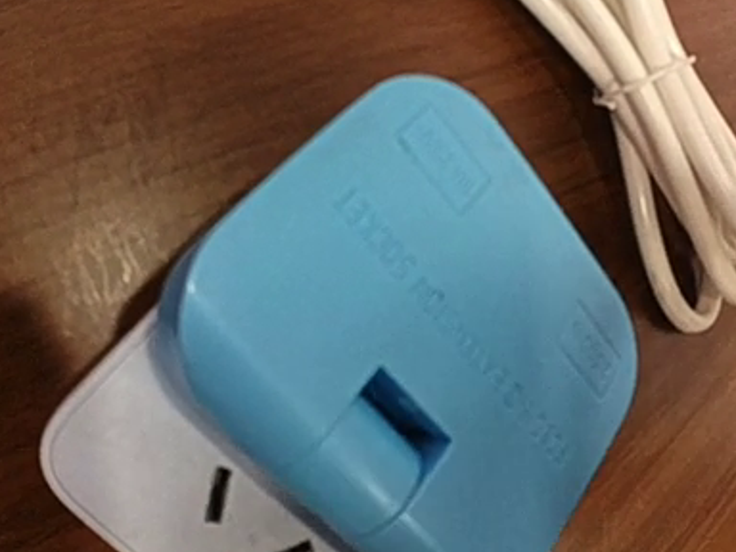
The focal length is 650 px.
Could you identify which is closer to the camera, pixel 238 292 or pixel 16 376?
pixel 238 292

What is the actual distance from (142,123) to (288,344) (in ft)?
0.198

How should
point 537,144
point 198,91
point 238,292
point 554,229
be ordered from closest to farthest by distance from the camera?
1. point 238,292
2. point 554,229
3. point 198,91
4. point 537,144

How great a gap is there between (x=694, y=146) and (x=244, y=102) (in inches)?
4.19

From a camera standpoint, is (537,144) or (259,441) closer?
(259,441)

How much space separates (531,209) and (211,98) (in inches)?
2.46

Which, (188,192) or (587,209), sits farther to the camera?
(587,209)

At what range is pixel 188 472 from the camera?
8.0 centimetres

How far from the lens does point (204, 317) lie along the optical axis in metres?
0.066

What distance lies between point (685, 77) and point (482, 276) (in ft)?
0.344

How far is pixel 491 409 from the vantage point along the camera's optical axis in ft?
0.271

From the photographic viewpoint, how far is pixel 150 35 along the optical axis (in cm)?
11.0

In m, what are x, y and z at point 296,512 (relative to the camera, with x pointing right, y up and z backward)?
(-0.011, -0.033, -0.086)

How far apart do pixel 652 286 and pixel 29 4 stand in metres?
0.163

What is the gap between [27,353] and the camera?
0.096 metres

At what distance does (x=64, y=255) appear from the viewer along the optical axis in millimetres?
100

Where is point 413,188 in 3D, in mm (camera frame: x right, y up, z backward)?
(6, 11, -81)

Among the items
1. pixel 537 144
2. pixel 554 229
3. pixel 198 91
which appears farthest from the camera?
pixel 537 144

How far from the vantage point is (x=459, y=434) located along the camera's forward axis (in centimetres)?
7.9

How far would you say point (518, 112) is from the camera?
15.0cm

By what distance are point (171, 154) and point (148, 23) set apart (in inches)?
1.01

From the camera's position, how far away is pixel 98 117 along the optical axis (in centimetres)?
10.5

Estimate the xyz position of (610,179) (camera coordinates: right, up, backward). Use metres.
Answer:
(0.065, 0.026, -0.163)
